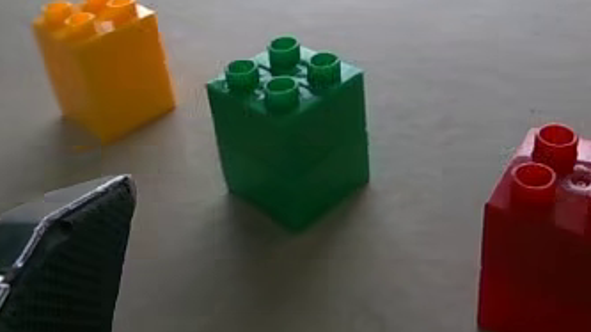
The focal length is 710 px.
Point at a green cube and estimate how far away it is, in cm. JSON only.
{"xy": [290, 126], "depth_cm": 17.4}
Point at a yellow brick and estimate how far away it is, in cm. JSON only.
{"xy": [102, 47], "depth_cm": 22.2}
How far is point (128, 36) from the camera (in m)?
0.227
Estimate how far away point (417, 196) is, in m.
0.195
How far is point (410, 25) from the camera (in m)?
0.278
